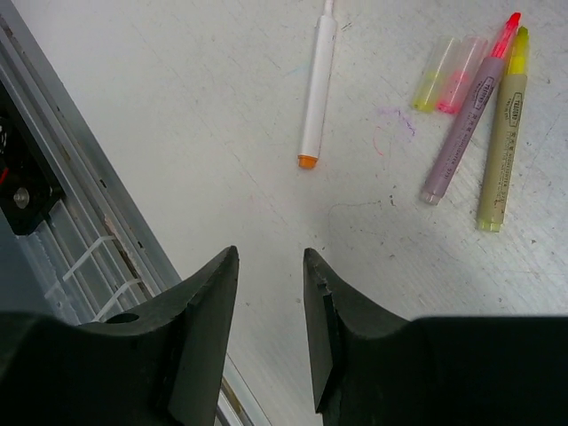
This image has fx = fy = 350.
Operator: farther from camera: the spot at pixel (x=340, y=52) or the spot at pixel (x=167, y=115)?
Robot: The spot at pixel (x=167, y=115).
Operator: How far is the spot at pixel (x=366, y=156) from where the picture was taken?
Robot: Around 21.1 centimetres.
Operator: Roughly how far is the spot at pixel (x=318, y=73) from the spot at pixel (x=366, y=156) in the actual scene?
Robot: Around 6.2 centimetres.
